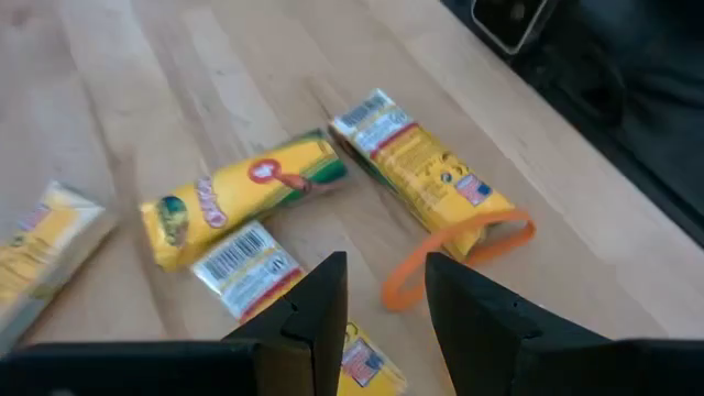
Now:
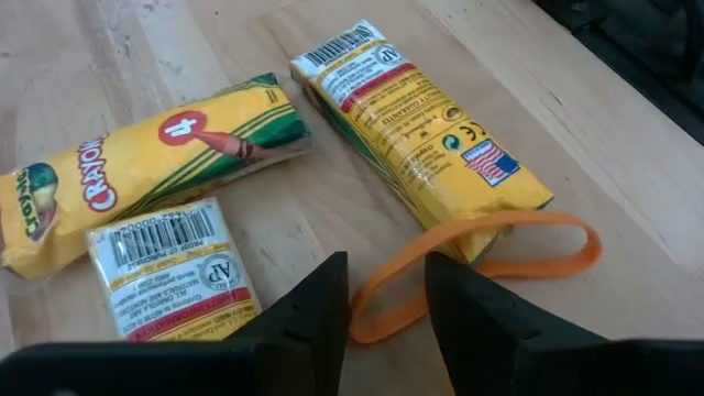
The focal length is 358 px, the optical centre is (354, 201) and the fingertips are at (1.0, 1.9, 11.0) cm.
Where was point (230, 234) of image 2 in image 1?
[295, 242]
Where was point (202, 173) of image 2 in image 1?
[280, 202]
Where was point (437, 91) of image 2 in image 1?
[434, 142]
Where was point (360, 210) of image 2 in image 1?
[384, 224]
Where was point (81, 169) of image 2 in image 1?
[202, 201]
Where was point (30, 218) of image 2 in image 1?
[171, 233]
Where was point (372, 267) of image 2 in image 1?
[394, 263]
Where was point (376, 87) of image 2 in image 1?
[393, 141]
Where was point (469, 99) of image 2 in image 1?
[460, 141]
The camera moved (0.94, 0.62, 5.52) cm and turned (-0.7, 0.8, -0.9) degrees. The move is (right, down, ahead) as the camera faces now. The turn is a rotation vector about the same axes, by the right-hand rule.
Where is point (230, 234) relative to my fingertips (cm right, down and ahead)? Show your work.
Match in image 1: (295, 242)
Lens distortion: small
Without the rotation = (295, 242) rotated by (0.7, -0.8, 0.9) degrees = (289, 237)
Disparity in x = 289 − 230 = 59 px
Pixels from centre = 289 − 354 = -65 px
Depth = (focal length × move right − pixels from centre × move ahead) ÷ disparity = (358 × 0.94 − (-65) × 5.52) ÷ 59 = (336.52 − (-358.8)) ÷ 59 = 695.32 ÷ 59 = 11.8 cm
Right of the camera = (x − centre x) × depth ÷ focal length = (230 − 354) × 11.8 ÷ 358 = -4.1 cm
Down from the camera = (y − centre y) × depth ÷ focal length = (234 − 201) × 11.8 ÷ 358 = 1.1 cm
From the fingertips = (right, down, depth) − fingertips = (-4.1, 1.1, 11.8) − (1.0, 1.9, 11.0) = (-5.1, -0.8, 0.8) cm
Between the fingers? no
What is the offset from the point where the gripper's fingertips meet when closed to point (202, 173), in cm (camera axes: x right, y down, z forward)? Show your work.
Match in image 1: (280, 202)
Lens distortion: small
Without the rotation = (280, 202) rotated by (0.7, -0.8, 0.9) degrees = (275, 196)
Disparity in x = 275 − 202 = 73 px
Pixels from centre = 275 − 354 = -79 px
Depth = (focal length × move right − pixels from centre × move ahead) ÷ disparity = (358 × 0.94 − (-79) × 5.52) ÷ 73 = (336.52 − (-436.08)) ÷ 73 = 772.6 ÷ 73 = 10.6 cm
Right of the camera = (x − centre x) × depth ÷ focal length = (202 − 354) × 10.6 ÷ 358 = -4.5 cm
Down from the camera = (y − centre y) × depth ÷ focal length = (173 − 201) × 10.6 ÷ 358 = -0.8 cm
From the fingertips = (right, down, depth) − fingertips = (-4.5, -0.8, 10.6) − (1.0, 1.9, 11.0) = (-5.5, -2.7, -0.4) cm
Between the fingers? no
